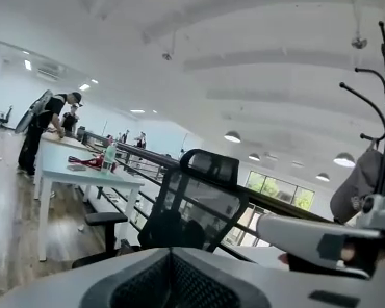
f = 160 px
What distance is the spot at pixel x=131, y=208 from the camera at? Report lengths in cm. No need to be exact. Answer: About 126 cm.
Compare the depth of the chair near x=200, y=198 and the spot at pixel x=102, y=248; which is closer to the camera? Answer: The chair near x=200, y=198, by the look of it.
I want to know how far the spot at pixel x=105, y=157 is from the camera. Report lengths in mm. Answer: 1071 mm.
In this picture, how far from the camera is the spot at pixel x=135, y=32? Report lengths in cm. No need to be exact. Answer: 298 cm or so.
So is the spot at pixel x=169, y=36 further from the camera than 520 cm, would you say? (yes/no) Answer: No.
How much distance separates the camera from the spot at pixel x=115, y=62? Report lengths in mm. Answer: Maybe 2963 mm.
